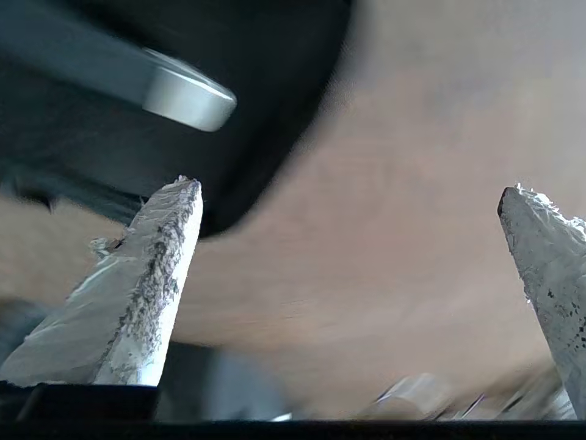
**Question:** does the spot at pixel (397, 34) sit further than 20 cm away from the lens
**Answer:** yes

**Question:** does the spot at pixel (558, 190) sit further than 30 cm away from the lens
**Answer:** yes

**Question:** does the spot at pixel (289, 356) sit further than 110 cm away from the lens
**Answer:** no

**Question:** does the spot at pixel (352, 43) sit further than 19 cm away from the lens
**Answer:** yes

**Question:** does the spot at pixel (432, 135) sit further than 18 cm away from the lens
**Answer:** yes

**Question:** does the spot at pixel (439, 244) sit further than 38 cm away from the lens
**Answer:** yes

